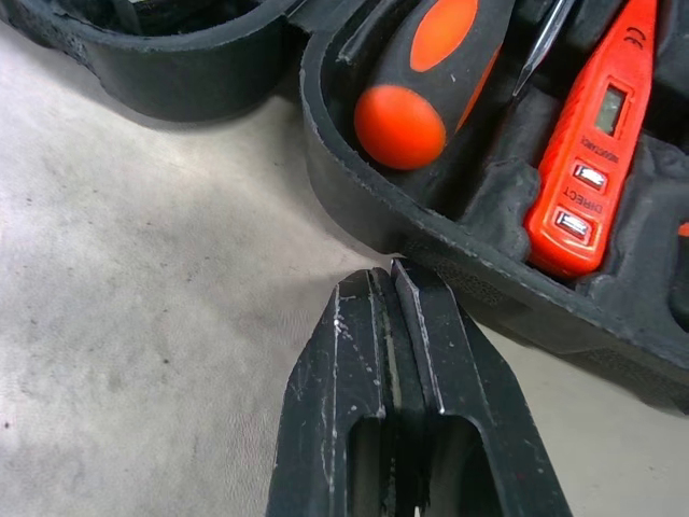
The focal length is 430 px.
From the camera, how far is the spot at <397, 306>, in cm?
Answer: 8.0 centimetres
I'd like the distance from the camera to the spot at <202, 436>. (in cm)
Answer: 8.7 centimetres
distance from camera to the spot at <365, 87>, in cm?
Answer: 9.9 centimetres
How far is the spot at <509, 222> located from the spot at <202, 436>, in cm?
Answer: 7.8 centimetres
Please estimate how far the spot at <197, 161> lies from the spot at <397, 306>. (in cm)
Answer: 6.4 centimetres
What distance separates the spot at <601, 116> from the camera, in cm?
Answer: 10.4 centimetres
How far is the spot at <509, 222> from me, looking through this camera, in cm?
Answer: 9.0 centimetres
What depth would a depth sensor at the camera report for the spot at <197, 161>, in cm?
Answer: 10.7 centimetres
